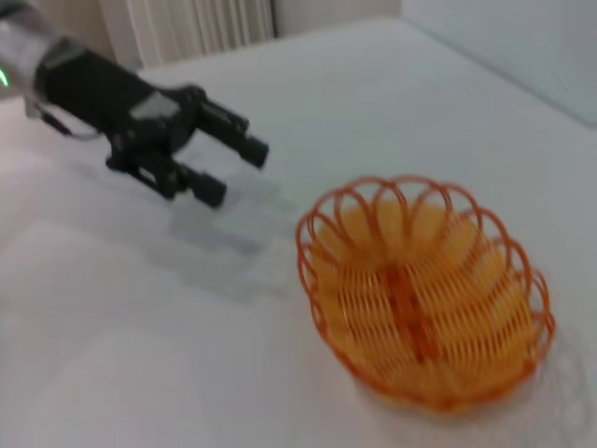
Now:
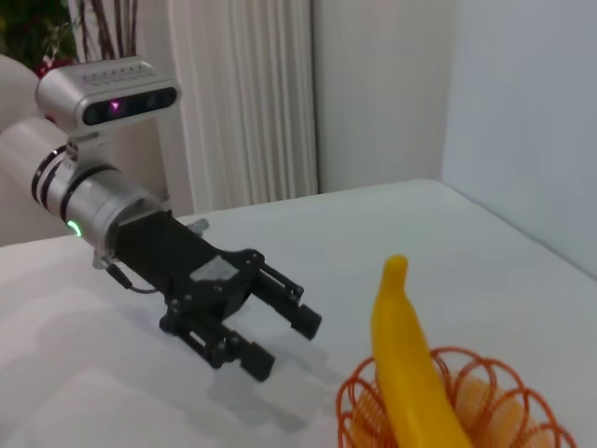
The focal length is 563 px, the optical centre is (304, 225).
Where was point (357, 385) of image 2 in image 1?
[317, 220]
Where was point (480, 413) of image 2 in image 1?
[436, 235]
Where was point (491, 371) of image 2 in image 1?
[446, 196]
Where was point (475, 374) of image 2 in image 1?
[431, 200]
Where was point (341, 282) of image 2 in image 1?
[298, 126]
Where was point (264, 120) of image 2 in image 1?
out of view
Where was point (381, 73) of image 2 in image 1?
out of view
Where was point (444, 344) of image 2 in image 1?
[402, 177]
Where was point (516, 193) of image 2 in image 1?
[476, 20]
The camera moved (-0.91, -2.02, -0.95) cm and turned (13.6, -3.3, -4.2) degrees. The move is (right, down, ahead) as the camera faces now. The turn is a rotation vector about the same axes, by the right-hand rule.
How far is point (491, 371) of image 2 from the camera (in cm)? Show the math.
In image 1: (446, 196)
Lens distortion: small
With the camera's turn undone = (446, 196) rotated by (-13.6, 3.3, 4.2) degrees = (481, 344)
Parallax in y = 344 − 371 = -27 px
Pixels from centre = 344 − 225 = 119 px
Depth = (focal length × move down − pixels from centre × move ahead) ÷ parallax = (563 × (-2.02) − 119 × (-0.95)) ÷ (-27) = (-1137.26 − (-113.05)) ÷ (-27) = -1024.21 ÷ (-27) = 37.9 cm
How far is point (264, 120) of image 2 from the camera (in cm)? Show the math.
In image 1: out of view, so can't triangulate
Depth ≈ 162.0 cm
